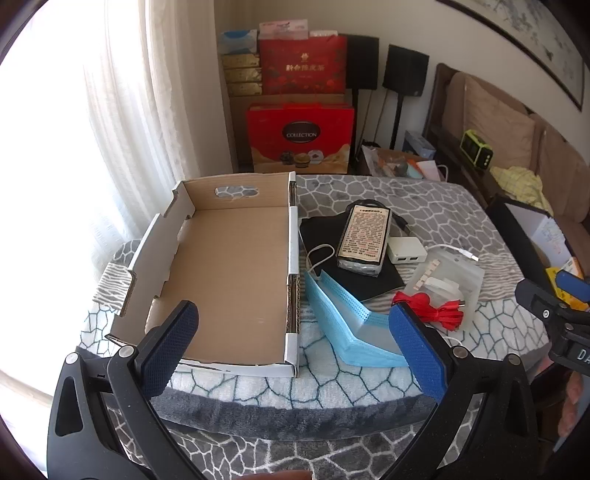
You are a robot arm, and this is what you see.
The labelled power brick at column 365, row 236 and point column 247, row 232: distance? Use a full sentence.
The distance separating the labelled power brick at column 365, row 236 and point column 247, row 232 is roughly 0.160 meters.
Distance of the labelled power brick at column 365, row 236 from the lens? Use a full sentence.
The labelled power brick at column 365, row 236 appears at a camera distance of 0.272 meters.
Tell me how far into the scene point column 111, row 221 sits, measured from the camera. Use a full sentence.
The scene depth at point column 111, row 221 is 0.356 meters.
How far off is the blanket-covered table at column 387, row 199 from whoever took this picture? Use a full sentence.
The blanket-covered table at column 387, row 199 sits 0.370 meters from the camera.
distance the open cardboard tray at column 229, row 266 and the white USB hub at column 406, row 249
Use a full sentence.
The segment joining the open cardboard tray at column 229, row 266 and the white USB hub at column 406, row 249 has a length of 0.232 meters.
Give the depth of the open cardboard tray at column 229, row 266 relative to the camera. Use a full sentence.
In camera coordinates, the open cardboard tray at column 229, row 266 has a depth of 0.277 meters.
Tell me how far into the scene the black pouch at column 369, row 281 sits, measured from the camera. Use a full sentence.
The z-distance from the camera to the black pouch at column 369, row 281 is 0.256 meters.
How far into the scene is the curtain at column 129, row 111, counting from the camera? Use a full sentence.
The distance from the camera to the curtain at column 129, row 111 comes out to 0.279 meters.
